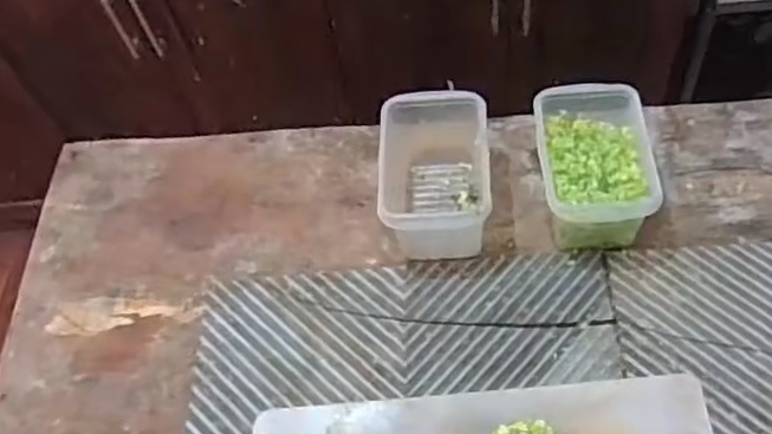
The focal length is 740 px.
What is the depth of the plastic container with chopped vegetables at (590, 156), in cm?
74.0
